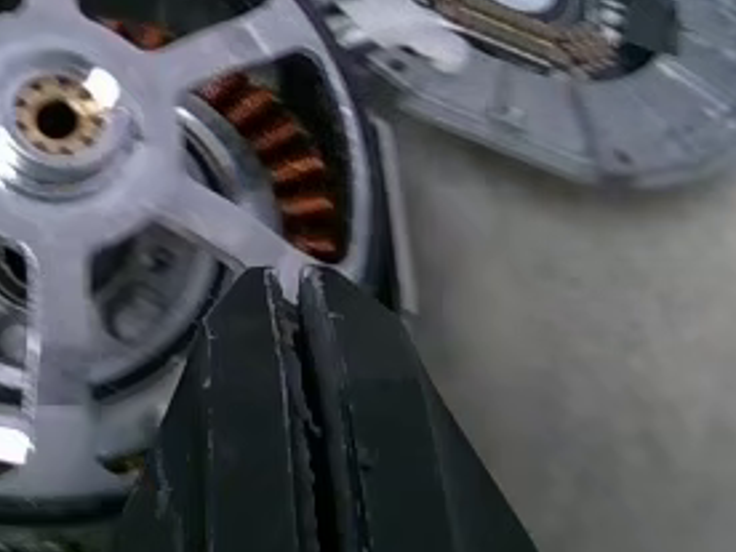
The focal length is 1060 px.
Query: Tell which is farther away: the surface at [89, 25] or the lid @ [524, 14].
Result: lid @ [524, 14]
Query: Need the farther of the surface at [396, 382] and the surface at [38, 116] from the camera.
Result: surface at [38, 116]
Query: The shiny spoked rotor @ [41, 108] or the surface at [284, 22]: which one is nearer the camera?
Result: shiny spoked rotor @ [41, 108]
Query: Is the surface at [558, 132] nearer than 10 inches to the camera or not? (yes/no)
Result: Yes
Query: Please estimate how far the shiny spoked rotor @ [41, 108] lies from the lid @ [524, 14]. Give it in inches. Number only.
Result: 3.6
